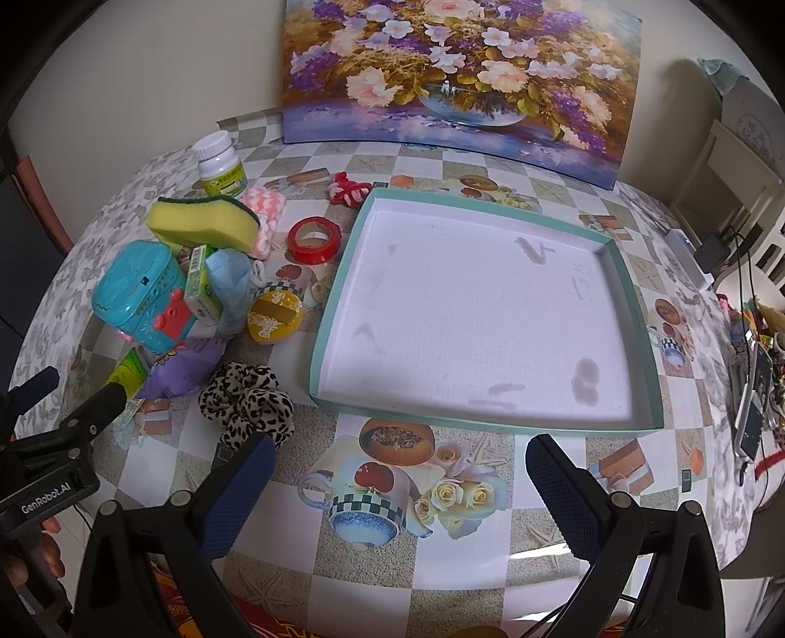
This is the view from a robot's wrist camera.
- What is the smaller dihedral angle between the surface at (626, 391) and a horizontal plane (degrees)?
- 2°.
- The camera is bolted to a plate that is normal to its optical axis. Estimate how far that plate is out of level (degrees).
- 32°.
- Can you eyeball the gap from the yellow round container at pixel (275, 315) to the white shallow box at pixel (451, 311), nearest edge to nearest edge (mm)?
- 24 mm.
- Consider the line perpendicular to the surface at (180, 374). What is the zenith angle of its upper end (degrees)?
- 68°.
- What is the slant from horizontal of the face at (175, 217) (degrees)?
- 38°.
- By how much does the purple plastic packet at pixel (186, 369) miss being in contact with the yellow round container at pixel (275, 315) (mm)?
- 23 mm.
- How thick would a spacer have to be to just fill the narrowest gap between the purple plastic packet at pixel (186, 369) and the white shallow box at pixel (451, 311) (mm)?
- 72 mm.
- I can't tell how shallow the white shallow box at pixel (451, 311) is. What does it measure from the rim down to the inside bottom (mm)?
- 22 mm.
